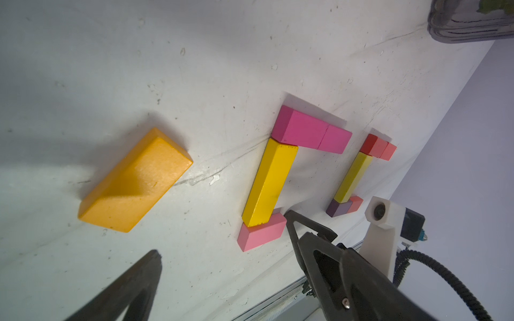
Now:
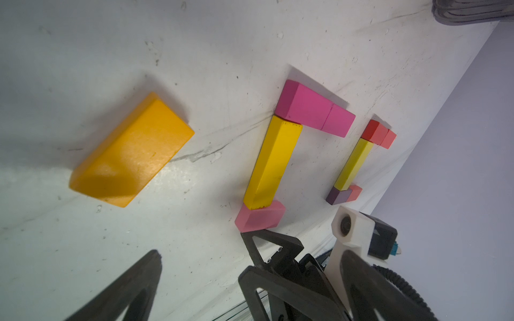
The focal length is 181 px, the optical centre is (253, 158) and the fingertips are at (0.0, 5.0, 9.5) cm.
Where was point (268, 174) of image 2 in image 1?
[266, 193]
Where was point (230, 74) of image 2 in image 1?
[227, 105]
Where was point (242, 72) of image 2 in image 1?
[239, 102]
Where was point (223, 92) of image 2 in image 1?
[221, 121]
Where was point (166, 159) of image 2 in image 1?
[167, 187]
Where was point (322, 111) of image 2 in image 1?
[318, 132]
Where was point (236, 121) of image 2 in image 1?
[233, 146]
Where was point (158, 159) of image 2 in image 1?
[159, 187]
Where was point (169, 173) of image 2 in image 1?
[170, 197]
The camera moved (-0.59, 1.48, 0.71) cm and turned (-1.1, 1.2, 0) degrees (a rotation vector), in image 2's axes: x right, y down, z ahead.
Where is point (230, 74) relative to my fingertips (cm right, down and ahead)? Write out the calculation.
Match in image 1: (227, 105)
Lens distortion: small
Corrected for the turn = (227, 105) rotated by (1.1, -1.2, 0) degrees = (223, 101)
Parallax in y = 101 − 74 = 27 px
Pixels from centre = 101 − 158 = -57 px
Depth = (focal length × move down − pixels from centre × move ahead) ÷ parallax = (181 × 1.48 − (-57) × 0.71) ÷ 27 = (267.88 − (-40.47)) ÷ 27 = 308.35 ÷ 27 = 11.4 cm
Right of the camera ≈ -1.4 cm
Down from the camera ≈ -5.0 cm
From the fingertips = (right, down, depth) − fingertips = (-1.4, -5.0, 11.4) − (0.0, 5.0, 9.5) = (-1.4, -10.0, 1.9) cm
Between the fingers? no
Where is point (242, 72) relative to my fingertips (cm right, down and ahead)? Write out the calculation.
Match in image 1: (239, 102)
Lens distortion: small
Corrected for the turn = (239, 102) rotated by (1.1, -1.2, 0) degrees = (235, 98)
Parallax in y = 98 − 72 = 26 px
Pixels from centre = 98 − 158 = -60 px
Depth = (focal length × move down − pixels from centre × move ahead) ÷ parallax = (181 × 1.48 − (-60) × 0.71) ÷ 26 = (267.88 − (-42.6)) ÷ 26 = 310.48 ÷ 26 = 11.9 cm
Right of the camera ≈ -0.7 cm
Down from the camera ≈ -5.3 cm
From the fingertips = (right, down, depth) − fingertips = (-0.7, -5.3, 11.9) − (0.0, 5.0, 9.5) = (-0.7, -10.3, 2.4) cm
Between the fingers? no
